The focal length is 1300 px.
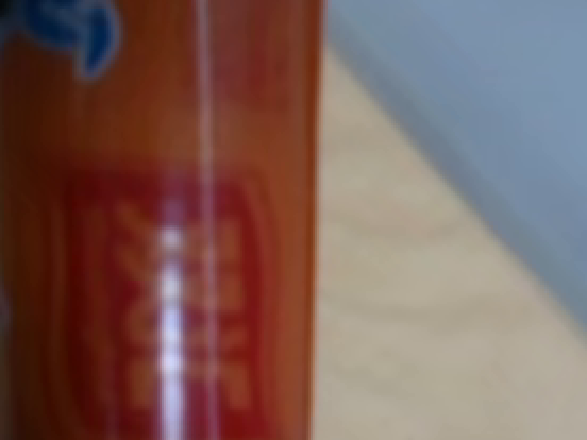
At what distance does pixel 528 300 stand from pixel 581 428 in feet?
0.15

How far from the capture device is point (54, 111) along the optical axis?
0.09 meters

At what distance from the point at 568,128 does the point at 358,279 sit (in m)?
0.09

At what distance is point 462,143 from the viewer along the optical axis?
47.2cm

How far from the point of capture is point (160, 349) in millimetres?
90

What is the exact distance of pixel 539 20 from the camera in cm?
43.4

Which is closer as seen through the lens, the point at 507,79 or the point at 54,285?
the point at 54,285

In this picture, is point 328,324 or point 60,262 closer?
point 60,262

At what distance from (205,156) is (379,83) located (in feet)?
1.28

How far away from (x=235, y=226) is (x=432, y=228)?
367 mm

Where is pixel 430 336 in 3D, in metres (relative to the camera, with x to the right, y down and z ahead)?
(0.045, 0.039, 0.434)

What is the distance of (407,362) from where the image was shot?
42.6cm

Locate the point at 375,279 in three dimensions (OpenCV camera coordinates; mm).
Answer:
(27, 20, 436)

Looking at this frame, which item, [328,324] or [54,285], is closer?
[54,285]

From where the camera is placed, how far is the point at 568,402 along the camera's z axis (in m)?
0.44

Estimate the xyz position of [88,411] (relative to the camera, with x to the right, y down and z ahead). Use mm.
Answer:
(-15, 14, 92)

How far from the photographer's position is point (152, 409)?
0.298 feet

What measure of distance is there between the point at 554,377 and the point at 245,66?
0.37 meters

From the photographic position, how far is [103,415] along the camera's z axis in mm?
91

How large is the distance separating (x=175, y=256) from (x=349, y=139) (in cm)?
37.2

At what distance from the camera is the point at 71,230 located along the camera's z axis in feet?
0.29
